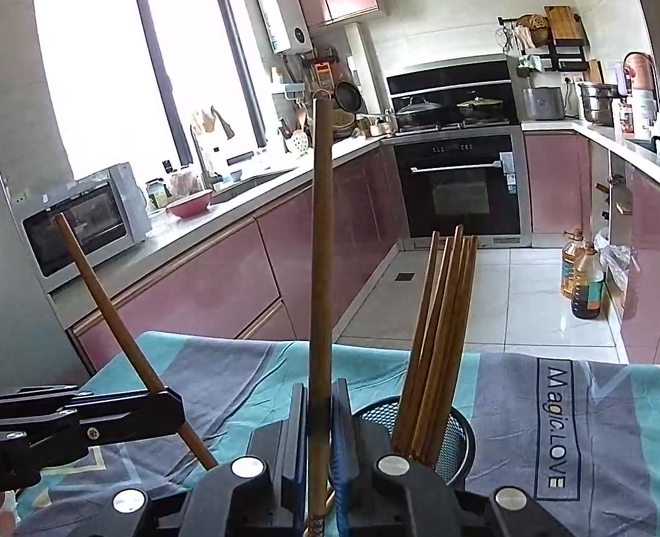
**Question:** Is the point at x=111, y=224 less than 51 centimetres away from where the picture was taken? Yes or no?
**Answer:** No

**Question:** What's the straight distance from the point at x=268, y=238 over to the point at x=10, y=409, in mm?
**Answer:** Roughly 1170 millimetres.

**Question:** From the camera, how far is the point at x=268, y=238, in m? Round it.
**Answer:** Roughly 1.28 metres from the viewpoint.

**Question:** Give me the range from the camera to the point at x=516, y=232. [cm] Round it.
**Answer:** Maybe 215 centimetres.

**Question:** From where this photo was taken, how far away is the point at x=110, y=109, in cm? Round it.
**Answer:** About 136 centimetres.

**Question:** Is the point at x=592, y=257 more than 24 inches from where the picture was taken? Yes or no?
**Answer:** Yes

